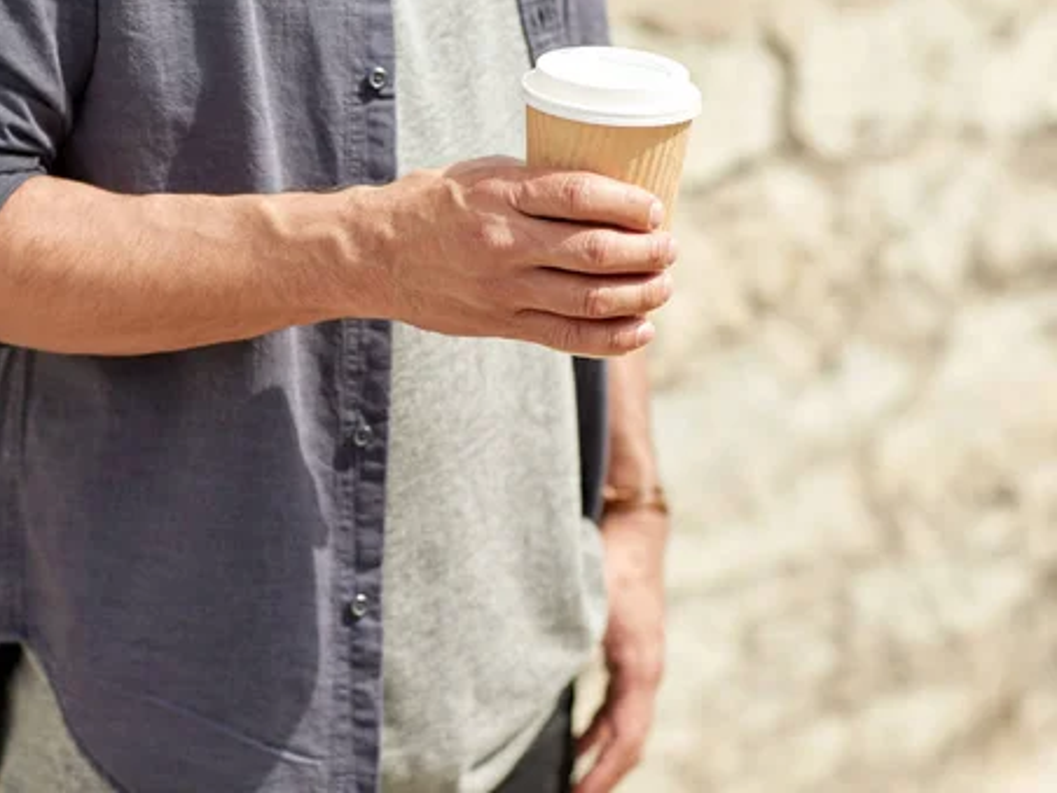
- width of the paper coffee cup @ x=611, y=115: 0.3 feet
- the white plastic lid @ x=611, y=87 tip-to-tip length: 0.3 feet
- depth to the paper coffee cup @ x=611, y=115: 4.4 feet
